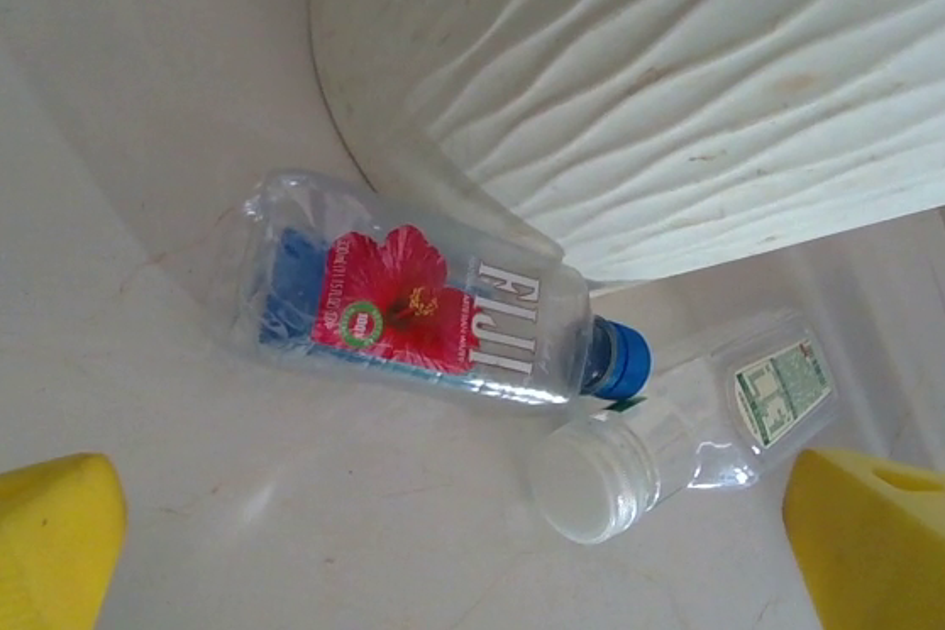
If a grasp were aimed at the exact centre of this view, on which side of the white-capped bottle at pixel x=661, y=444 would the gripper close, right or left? left
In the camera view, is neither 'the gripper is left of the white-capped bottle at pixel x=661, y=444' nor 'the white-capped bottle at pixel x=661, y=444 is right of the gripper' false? yes
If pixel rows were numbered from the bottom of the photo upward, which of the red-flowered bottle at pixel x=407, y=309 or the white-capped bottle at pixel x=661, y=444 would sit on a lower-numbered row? the white-capped bottle
